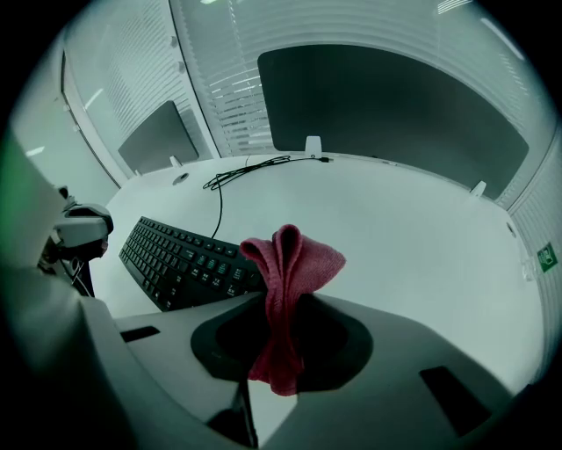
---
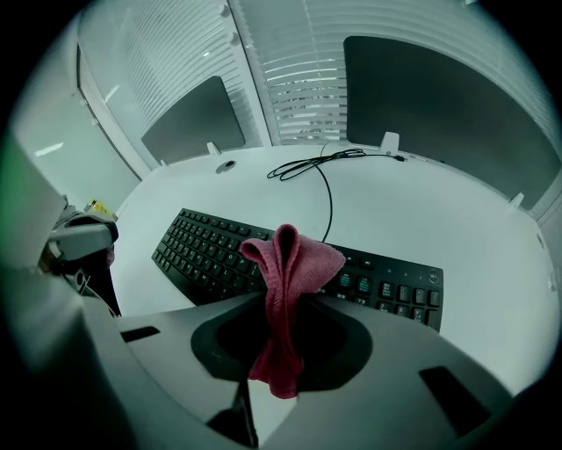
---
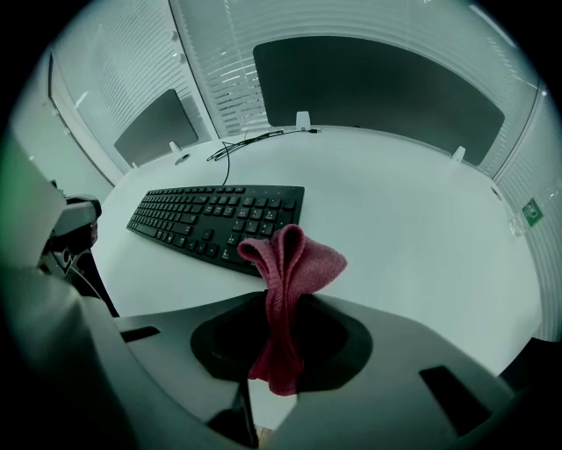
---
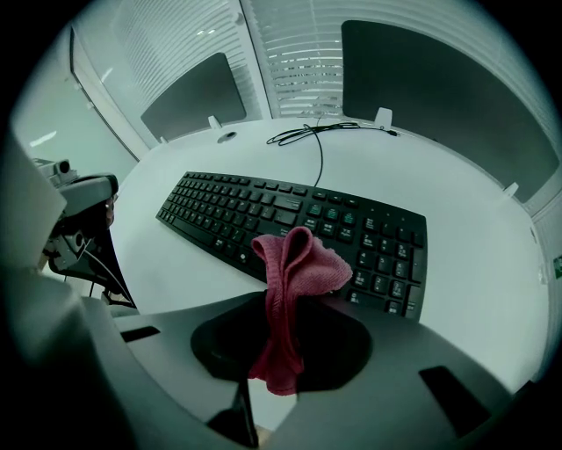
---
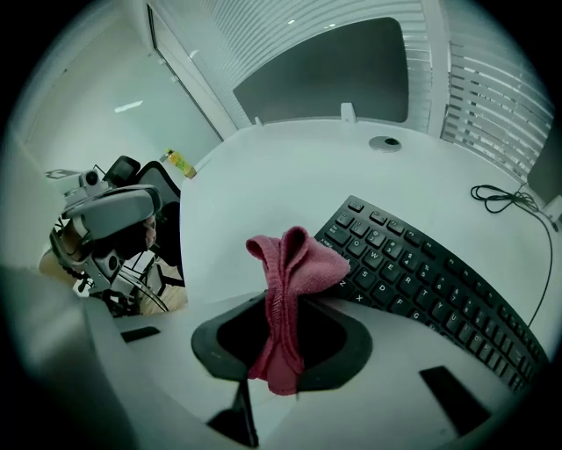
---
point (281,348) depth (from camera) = 86 millimeters
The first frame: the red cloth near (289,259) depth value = 98 millimeters
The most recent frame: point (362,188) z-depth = 177 millimeters
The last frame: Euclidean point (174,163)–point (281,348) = 846 millimeters
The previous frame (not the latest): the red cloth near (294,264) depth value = 95 millimeters
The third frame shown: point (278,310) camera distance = 86 millimeters
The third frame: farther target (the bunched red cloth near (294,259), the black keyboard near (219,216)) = the black keyboard
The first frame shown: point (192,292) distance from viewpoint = 139 millimeters
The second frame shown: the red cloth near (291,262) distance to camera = 94 millimeters
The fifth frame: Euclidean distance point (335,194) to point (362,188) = 41 millimeters
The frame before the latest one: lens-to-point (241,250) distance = 145 millimeters
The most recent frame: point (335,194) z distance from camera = 191 millimeters
